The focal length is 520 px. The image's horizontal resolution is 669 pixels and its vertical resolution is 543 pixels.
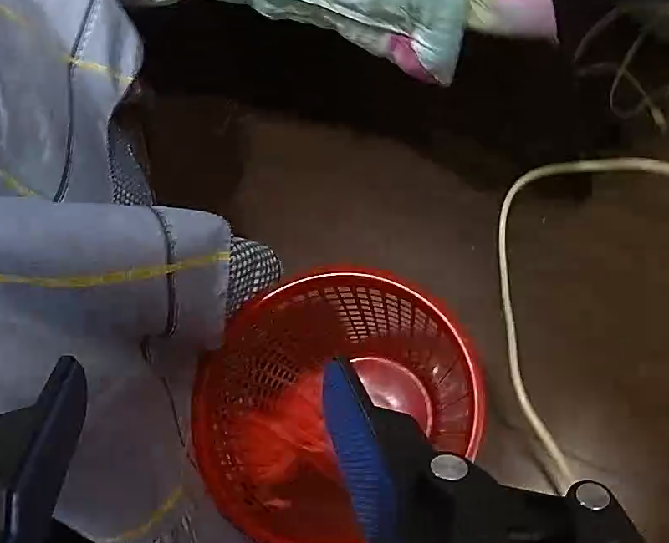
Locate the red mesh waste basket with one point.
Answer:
(422, 337)

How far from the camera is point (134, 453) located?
241 mm

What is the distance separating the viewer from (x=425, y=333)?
0.39 m

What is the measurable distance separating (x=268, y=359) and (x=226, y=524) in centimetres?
13.7

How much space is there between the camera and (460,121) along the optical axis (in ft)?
1.94

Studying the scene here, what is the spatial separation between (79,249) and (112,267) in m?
0.02

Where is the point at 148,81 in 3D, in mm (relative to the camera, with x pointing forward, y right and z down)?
(721, -279, -296)

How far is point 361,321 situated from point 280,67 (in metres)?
0.41

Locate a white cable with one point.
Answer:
(511,337)

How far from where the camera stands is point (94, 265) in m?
0.23

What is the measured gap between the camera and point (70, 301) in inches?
8.74

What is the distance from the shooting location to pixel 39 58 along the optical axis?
328 mm

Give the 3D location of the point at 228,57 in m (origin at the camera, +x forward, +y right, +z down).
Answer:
(0.696, -0.145, -0.313)

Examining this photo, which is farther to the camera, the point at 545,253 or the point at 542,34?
the point at 545,253

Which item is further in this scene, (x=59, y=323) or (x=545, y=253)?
(x=545, y=253)

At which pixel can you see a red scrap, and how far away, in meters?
[280, 454], 0.412 meters

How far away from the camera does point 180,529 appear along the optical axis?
0.846 ft

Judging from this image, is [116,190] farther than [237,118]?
No

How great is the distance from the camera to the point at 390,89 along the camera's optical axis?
0.62 m

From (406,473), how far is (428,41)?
1.121 ft
